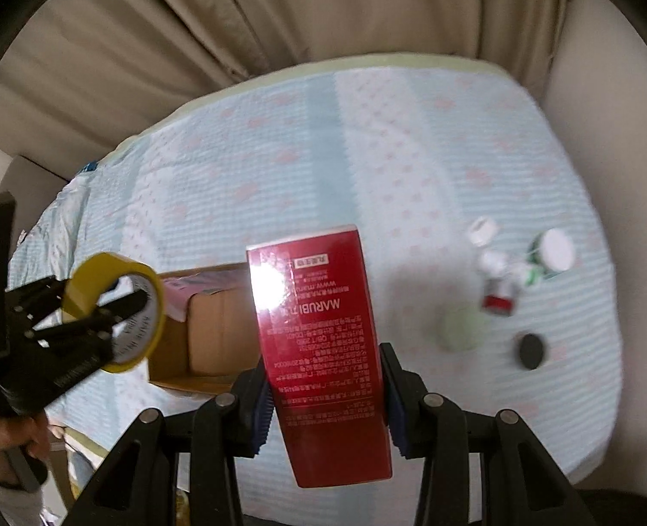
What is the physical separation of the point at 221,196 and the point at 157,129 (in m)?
0.471

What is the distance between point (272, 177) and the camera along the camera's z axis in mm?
466

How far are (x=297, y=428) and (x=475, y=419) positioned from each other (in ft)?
0.218

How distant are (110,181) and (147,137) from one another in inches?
7.64

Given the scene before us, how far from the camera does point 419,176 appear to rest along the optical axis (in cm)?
40.4

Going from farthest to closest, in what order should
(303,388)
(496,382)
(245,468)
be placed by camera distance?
(245,468), (496,382), (303,388)

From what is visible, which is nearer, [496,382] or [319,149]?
[496,382]

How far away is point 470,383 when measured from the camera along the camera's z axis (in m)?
0.299

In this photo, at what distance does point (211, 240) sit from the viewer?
457 millimetres

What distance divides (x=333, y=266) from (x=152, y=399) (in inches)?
20.71

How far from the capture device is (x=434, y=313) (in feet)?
1.122

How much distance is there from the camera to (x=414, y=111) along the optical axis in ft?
1.461

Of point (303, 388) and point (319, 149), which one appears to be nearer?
point (303, 388)

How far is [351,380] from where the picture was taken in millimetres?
89

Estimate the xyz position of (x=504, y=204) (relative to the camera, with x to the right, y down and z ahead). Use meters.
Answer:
(0.300, -0.103, 0.358)

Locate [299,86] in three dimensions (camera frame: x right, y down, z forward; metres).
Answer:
(-0.057, -0.424, 0.531)

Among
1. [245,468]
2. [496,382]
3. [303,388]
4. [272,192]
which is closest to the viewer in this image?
[303,388]

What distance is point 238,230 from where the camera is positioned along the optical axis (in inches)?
17.69

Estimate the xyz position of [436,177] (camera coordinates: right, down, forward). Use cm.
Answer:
(18.8, -14.4, 39.8)

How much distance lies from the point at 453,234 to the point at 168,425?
1.327ft

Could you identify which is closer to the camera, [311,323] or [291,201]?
[311,323]

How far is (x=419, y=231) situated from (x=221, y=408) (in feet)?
1.212

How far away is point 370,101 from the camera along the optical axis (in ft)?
1.554
